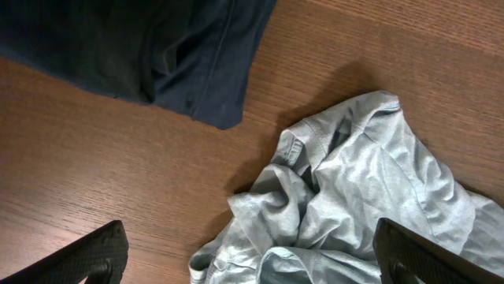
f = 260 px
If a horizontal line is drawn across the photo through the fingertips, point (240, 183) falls above it.
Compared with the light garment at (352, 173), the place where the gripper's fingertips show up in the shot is lower.
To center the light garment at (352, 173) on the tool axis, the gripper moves 9.3 centimeters to the right and 5.7 centimeters down.
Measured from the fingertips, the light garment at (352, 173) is 16.9 centimeters away.
